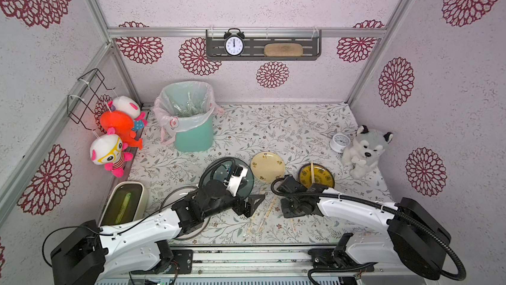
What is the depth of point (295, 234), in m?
0.817
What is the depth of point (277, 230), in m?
0.824
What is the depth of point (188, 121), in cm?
82.9
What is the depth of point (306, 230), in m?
0.825
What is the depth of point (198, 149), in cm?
105.7
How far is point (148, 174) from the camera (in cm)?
96.7
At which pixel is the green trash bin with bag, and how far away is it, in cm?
(184, 113), 101.5 cm
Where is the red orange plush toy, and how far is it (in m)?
(115, 119), 0.908 m
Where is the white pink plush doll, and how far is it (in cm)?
(140, 121), 106.4 cm
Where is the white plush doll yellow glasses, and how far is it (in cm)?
(108, 150), 80.5 cm
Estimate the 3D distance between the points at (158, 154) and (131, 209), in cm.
28.6
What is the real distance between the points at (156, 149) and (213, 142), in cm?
27.0
